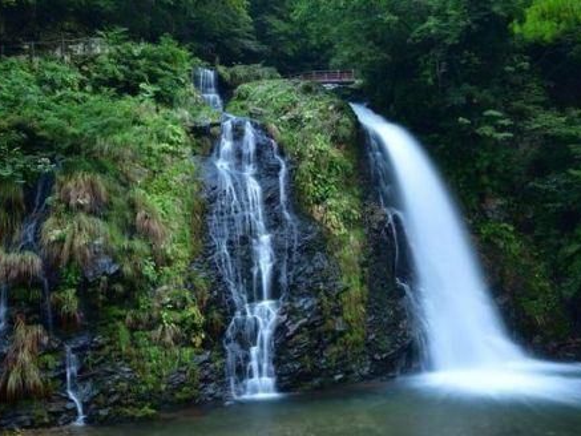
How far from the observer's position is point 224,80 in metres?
19.1

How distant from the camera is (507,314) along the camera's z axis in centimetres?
1551

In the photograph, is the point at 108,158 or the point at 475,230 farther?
the point at 475,230

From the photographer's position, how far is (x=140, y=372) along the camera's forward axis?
10603 mm

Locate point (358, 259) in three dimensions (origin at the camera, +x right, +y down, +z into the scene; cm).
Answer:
(143, 89, 1364)

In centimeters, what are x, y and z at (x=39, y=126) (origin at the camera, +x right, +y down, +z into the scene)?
(-485, -176, 1190)

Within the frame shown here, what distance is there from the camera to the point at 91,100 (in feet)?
43.5

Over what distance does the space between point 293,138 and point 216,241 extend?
3.44 metres

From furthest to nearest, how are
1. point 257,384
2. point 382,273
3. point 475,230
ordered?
point 475,230 > point 382,273 > point 257,384

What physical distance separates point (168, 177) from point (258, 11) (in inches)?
672

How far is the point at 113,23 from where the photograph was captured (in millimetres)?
20194

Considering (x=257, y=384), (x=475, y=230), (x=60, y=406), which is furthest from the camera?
(x=475, y=230)

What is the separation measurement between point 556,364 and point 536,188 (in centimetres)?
465

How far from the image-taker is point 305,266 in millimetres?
12970

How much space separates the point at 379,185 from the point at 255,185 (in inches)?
144

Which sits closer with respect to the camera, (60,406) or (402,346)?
(60,406)

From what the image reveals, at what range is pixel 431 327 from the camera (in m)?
14.1

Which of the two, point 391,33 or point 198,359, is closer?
point 198,359

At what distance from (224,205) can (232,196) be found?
29cm

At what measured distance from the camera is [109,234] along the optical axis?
440 inches

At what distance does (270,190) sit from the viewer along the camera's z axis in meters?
13.7

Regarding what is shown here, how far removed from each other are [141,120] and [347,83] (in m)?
12.0

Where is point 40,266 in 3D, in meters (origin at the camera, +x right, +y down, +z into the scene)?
(-4.24, 0.82, 10.46)
